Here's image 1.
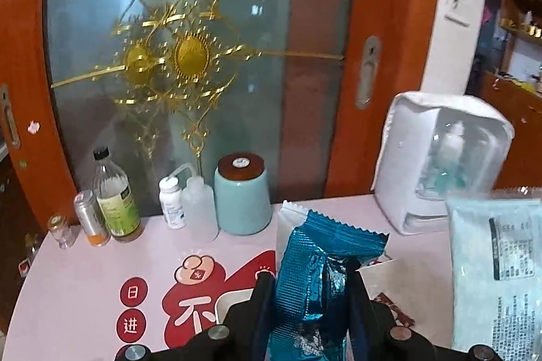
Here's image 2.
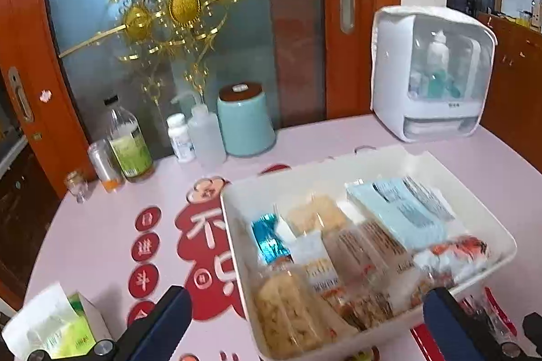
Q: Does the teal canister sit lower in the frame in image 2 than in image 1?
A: no
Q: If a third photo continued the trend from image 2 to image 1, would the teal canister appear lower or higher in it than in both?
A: lower
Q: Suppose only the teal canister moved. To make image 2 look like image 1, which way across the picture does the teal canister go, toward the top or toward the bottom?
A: toward the bottom
